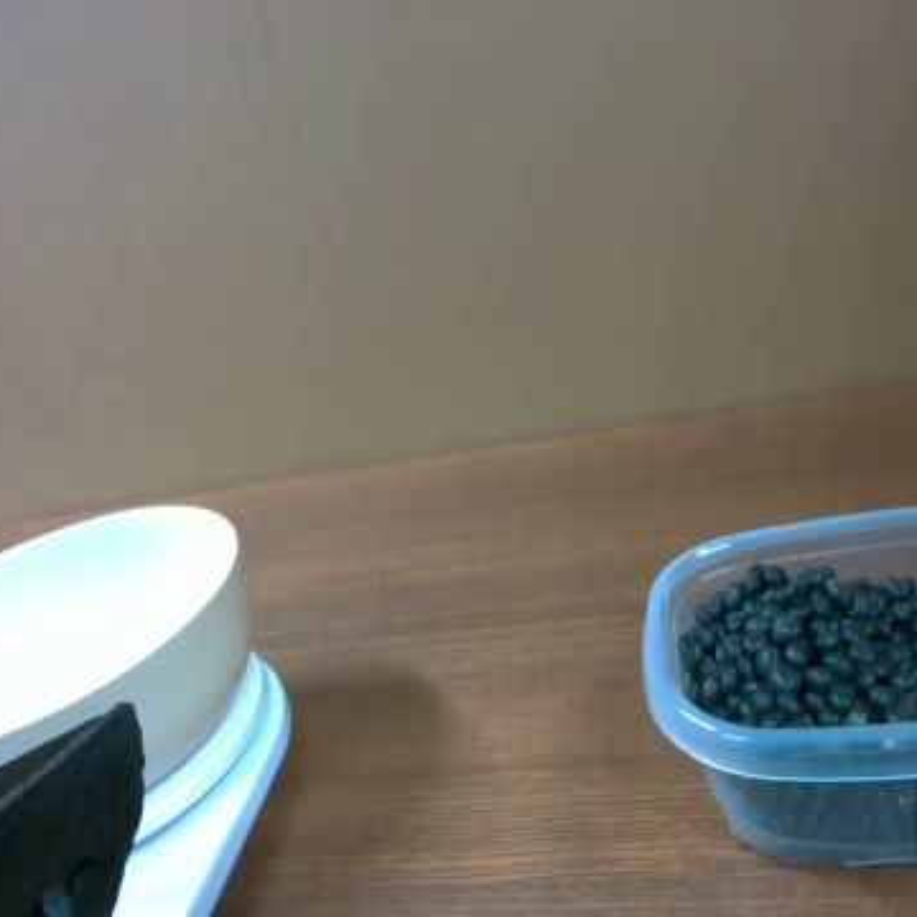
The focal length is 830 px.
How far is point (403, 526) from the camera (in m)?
0.560
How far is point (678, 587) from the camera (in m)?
0.311
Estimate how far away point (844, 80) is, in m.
0.517
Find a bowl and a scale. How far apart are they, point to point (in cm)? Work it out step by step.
Bowl: pixel (816, 788), depth: about 24.4 cm
Scale: pixel (205, 801), depth: about 32.5 cm
Offset in the image plane: about 21.8 cm
Depth offset = 32.5 - 24.4 = 8.1 cm
Total distance = sqrt(offset in the image plane^2 + depth offset^2) = sqrt(21.8^2 + 8.1^2) = 23.3 cm
